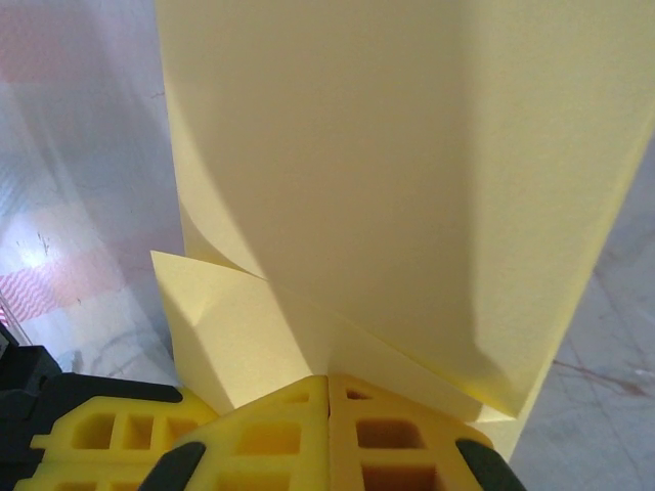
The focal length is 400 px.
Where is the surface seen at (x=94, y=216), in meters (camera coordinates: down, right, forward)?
(-0.013, -0.099, 0.173)

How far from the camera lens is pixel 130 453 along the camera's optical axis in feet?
0.37

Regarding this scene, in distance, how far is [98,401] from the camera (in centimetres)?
12.0

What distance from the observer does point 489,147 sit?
53 millimetres

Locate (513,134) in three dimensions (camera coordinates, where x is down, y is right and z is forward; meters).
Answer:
(-0.014, 0.024, 0.051)

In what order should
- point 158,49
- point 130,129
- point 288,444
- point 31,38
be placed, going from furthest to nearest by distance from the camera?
point 31,38
point 130,129
point 158,49
point 288,444

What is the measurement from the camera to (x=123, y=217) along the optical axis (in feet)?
0.49

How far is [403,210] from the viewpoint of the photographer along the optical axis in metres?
0.07

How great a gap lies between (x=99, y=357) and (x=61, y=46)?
0.18m

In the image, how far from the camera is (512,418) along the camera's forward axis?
64mm

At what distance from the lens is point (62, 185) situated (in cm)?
19.1

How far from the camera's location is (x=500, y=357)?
6.1 cm

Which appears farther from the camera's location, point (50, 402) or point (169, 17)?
point (50, 402)

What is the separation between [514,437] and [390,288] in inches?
1.22

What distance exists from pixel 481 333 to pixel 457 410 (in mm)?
16

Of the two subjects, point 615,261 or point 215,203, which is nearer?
point 615,261

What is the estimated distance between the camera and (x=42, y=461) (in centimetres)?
10.4

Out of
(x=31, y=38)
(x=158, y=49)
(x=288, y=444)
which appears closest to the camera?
(x=288, y=444)

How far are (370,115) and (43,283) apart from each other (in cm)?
32.9

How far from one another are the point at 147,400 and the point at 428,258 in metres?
0.11

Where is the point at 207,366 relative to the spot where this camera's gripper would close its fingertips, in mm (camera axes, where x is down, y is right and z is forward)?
(1, -37, 29)

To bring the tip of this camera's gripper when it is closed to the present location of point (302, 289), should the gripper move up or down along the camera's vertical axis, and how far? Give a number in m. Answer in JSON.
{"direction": "up", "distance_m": 0.026}

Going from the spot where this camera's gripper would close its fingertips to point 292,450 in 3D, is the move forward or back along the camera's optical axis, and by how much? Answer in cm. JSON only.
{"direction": "back", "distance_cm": 2.1}

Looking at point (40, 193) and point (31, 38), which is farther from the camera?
point (40, 193)

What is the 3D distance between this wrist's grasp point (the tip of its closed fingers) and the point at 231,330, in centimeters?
3.4

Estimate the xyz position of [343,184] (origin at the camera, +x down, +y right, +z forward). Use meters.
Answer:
(-0.011, 0.004, 0.071)

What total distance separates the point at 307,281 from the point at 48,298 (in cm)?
30.6
